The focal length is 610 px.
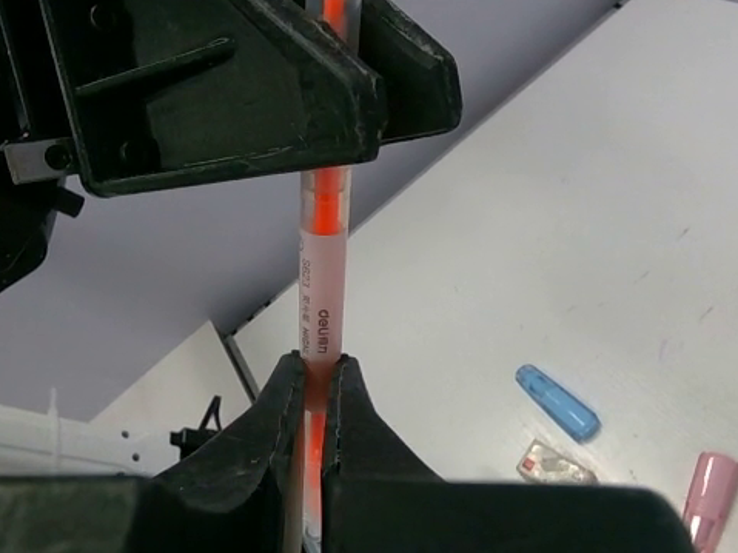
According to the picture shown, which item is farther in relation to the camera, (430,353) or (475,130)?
(475,130)

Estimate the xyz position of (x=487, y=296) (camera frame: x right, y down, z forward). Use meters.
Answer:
(0.122, 0.021, 0.630)

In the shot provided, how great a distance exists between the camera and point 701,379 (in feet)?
1.611

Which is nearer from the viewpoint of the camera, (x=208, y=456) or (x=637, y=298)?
(x=208, y=456)

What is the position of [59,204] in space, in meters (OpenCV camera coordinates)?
(-0.127, -0.030, 0.242)

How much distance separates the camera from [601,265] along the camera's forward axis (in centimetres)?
59.0

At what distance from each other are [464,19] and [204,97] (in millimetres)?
703

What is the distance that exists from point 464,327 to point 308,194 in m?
0.522

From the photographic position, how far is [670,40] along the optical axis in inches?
27.92

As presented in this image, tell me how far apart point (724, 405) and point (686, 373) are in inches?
1.47

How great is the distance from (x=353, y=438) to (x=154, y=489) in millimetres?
59

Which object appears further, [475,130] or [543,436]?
[475,130]

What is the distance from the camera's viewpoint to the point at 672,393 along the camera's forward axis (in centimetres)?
49.5

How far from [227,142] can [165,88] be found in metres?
0.024

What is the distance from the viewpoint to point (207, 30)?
0.115m

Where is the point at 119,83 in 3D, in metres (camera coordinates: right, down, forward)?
(-0.055, -0.043, 0.132)

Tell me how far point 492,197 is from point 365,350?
22.7 cm

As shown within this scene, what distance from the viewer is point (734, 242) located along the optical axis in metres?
0.542

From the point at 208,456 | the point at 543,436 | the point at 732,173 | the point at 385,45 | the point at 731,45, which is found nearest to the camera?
the point at 208,456

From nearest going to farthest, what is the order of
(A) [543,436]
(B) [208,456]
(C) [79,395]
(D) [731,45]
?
(B) [208,456] < (A) [543,436] < (D) [731,45] < (C) [79,395]

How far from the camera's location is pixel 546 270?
615 millimetres

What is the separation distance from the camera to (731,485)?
435 mm

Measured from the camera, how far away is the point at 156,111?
0.450 feet
